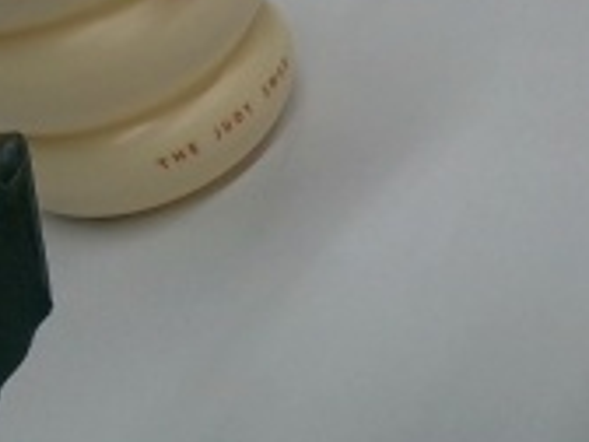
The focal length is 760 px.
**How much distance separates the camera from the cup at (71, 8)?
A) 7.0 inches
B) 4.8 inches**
A

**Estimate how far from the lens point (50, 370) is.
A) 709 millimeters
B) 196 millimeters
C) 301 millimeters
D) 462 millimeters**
B

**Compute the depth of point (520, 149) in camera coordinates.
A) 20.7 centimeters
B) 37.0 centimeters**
A

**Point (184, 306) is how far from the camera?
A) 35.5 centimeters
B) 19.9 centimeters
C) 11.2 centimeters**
B

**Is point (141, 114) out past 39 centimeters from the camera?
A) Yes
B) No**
B

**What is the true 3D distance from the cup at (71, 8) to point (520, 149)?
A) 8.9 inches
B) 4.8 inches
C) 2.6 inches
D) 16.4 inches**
B

